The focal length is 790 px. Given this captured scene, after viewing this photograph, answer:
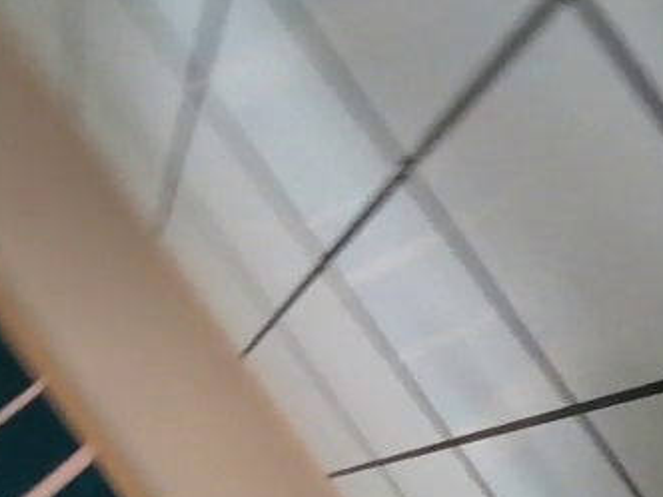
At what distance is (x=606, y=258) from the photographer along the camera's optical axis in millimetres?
212

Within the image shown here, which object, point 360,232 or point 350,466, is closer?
point 360,232

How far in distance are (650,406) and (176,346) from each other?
39.5 cm

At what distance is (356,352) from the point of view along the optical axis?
380 millimetres

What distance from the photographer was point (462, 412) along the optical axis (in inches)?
12.79

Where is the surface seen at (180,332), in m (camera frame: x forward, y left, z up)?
(0.567, 0.106, -0.060)

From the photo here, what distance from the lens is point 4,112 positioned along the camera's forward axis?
1.923 feet

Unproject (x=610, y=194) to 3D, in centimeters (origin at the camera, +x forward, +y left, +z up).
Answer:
(20.0, -7.2, 1.4)

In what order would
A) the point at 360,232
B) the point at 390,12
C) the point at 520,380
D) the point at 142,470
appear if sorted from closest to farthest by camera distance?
the point at 390,12
the point at 520,380
the point at 360,232
the point at 142,470

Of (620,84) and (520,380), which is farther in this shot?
(520,380)

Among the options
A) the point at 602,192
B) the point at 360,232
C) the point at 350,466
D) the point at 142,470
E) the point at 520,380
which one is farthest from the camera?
the point at 142,470

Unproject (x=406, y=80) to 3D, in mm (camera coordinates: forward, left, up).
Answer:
(245, -23, 51)

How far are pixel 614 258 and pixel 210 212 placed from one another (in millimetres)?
272

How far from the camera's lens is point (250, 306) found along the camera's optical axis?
1.545 ft

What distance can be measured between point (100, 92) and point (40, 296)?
0.15 meters

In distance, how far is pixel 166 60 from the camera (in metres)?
0.39

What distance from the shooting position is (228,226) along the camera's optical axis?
16.90 inches

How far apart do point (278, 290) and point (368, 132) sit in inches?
6.41

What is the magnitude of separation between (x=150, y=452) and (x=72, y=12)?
0.916 feet

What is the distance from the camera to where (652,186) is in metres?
0.19

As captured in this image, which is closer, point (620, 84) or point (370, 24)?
point (620, 84)

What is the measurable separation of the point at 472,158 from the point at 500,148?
14mm

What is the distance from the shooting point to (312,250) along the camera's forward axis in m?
0.36
